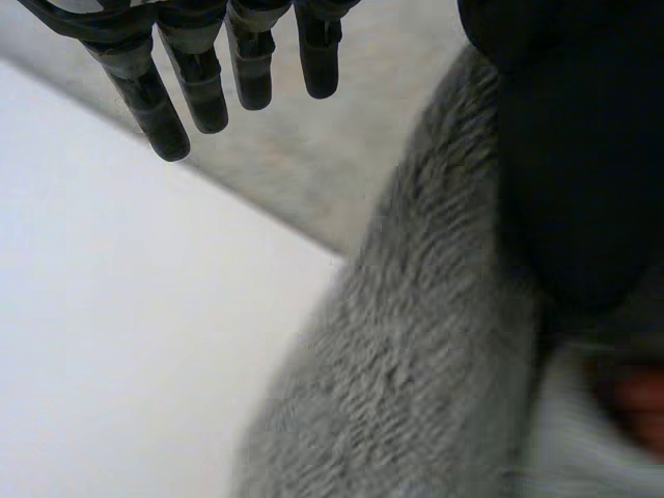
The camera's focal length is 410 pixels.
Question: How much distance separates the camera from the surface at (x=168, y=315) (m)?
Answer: 0.627

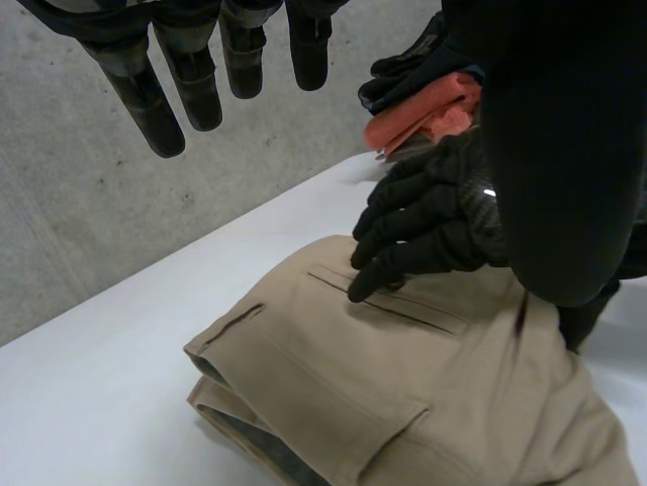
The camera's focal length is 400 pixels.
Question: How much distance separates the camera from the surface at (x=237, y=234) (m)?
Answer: 0.670

